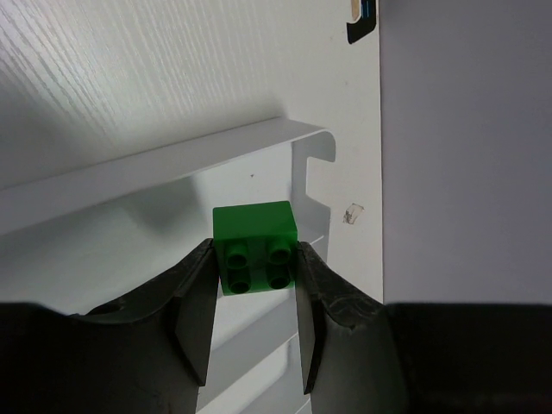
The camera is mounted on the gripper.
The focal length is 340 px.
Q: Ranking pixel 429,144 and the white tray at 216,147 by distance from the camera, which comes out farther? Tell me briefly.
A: Pixel 429,144 is farther.
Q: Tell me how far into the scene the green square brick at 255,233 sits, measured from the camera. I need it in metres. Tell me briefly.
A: I'd say 0.13 metres.
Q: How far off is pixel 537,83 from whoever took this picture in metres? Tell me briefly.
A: 0.21 metres.
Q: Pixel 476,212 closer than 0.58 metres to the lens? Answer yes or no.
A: yes
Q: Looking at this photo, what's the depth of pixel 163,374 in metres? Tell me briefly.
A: Close to 0.07 metres.
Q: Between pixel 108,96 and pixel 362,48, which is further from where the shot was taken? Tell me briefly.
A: Pixel 362,48 is the farther one.
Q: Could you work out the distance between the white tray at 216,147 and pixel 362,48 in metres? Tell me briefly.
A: Around 0.15 metres.
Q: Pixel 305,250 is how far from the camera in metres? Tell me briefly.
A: 0.13 metres from the camera.
